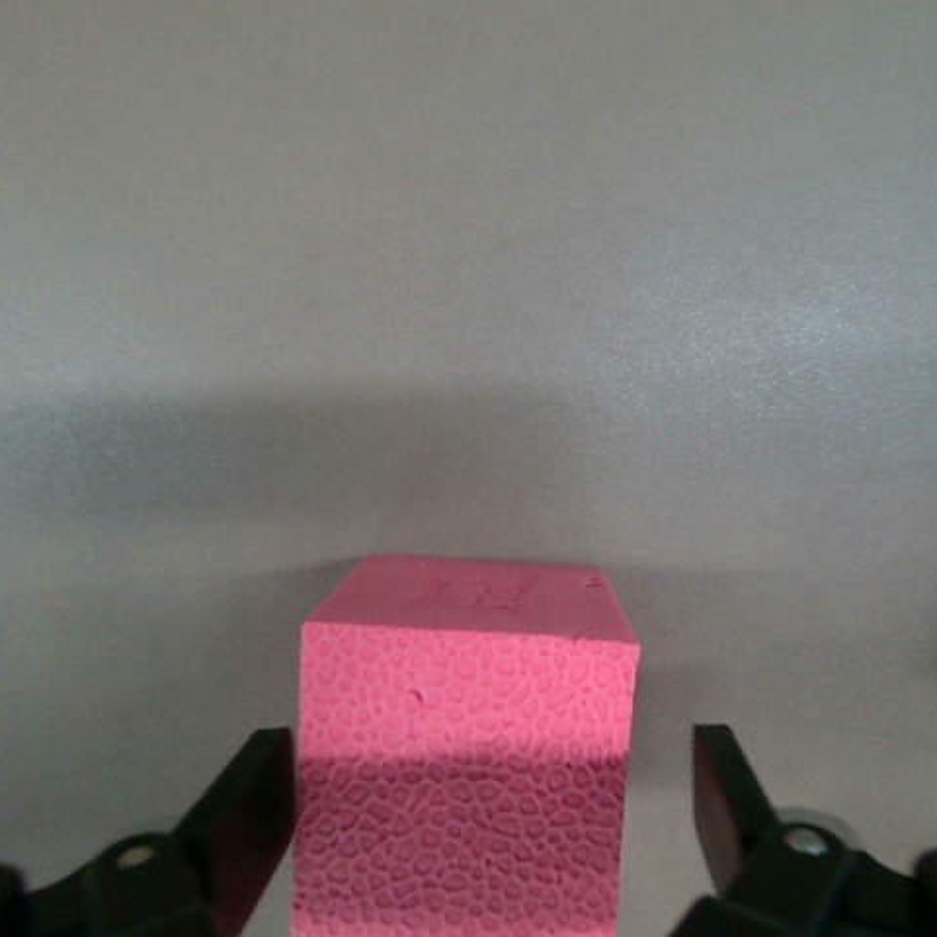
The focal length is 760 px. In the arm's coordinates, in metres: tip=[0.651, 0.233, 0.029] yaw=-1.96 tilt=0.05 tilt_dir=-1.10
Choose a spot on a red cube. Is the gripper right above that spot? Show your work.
Red cube: at (469, 666)
Spot straight below the gripper: (493, 746)
Gap right in the image ≈ -0.003 m
Gap up in the image ≈ 0.028 m
Image right, in the arm's axes = (cos(yaw), sin(yaw)) = (cos(-1.96), sin(-1.96)) = (-0.379, -0.925)
Image up, in the arm's axes = (-sin(yaw), cos(yaw)) = (0.925, -0.379)
Move = gap right * image right + gap up * image up = -0.003 * (-0.379, -0.925) + 0.028 * (0.925, -0.379) = (0.027, -0.008) m
New position = tip + move = (0.651, 0.233) + (0.027, -0.008) = (0.678, 0.225) m
Distance to move = sqrt(0.027^2 + (-0.008)^2) = 0.028 m
Lined up (within 0.02 m)? 0.028 >= 0.02, so no
